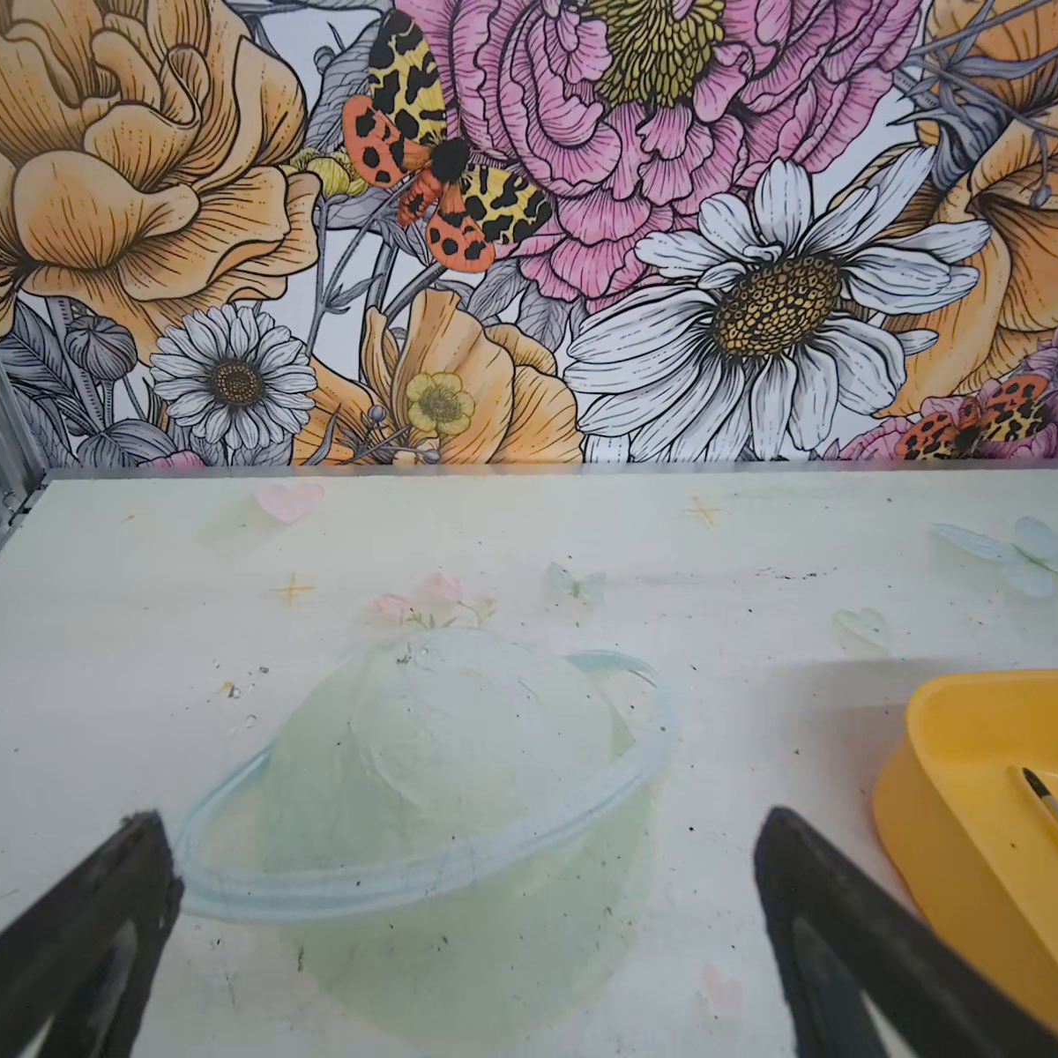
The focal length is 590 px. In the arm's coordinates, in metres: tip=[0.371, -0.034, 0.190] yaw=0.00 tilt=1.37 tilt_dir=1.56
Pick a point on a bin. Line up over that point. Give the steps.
Bin: at (970, 826)
Where the gripper would land: below the picture
Error right in the picture ≈ 0.200 m
Error up in the picture ≈ 0.068 m
Picture right, in the arm's axes = (cos(yaw), sin(yaw)) = (cos(0.00), sin(0.00)) = (1.000, 0.000)
Picture up, in the arm's axes = (-sin(yaw), cos(yaw)) = (0.000, 1.000)
Move = error right × picture right + error up × picture up = 0.200 × (1.000, 0.000) + 0.068 × (0.000, 1.000) = (0.200, 0.068) m
Target = tip + move = (0.371, -0.034) + (0.200, 0.068) = (0.571, 0.034) m
Distance to move = √(0.200² + 0.068²) = 0.211 m
Lined up before the move (within 0.02 m)? 0.211 ≥ 0.02, so no
